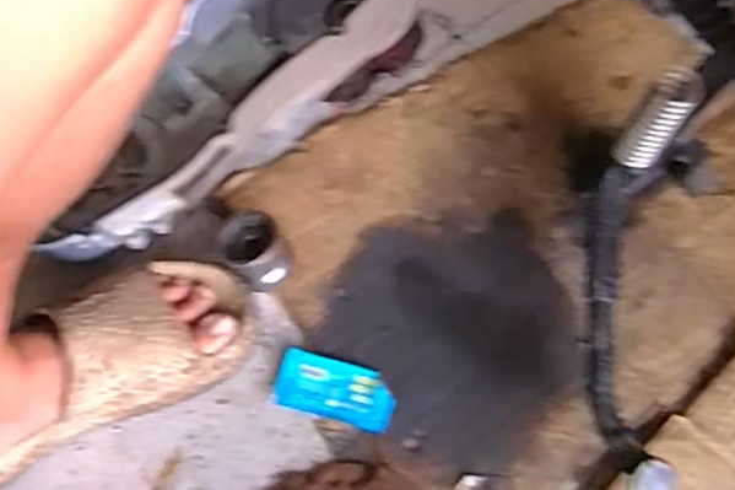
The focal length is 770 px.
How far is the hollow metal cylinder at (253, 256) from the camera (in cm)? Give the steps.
Edges: (228, 220), (285, 277)
Actual size ~ 6.6 cm
Size in pixels = sqrt((285 - 228)**2 + (277 - 220)**2) = 81 px
Depth = focal length * actual size / size in pixels = 770 * 6.6 / 81 = 62.7 cm
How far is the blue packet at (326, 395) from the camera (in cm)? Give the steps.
Edges: (276, 373), (394, 408)
Actual size ~ 9.1 cm
Size in pixels = sqrt((394 - 276)**2 + (408 - 373)**2) = 123 px
Depth = focal length * actual size / size in pixels = 770 * 9.1 / 123 = 57.0 cm
